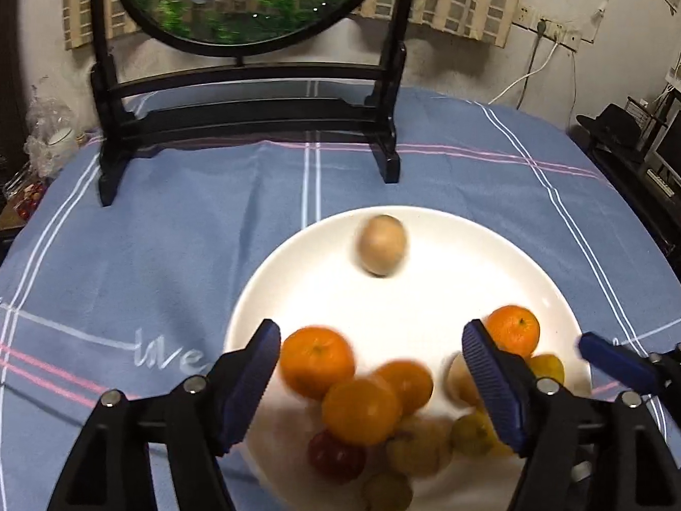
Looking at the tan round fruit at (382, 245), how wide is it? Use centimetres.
roughly 3.8 centimetres
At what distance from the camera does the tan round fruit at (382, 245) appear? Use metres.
Looks like 0.225 metres.
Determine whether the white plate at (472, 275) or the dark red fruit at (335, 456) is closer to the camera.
The dark red fruit is closer.
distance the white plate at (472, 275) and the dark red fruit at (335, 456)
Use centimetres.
It comes to 18.1 centimetres.
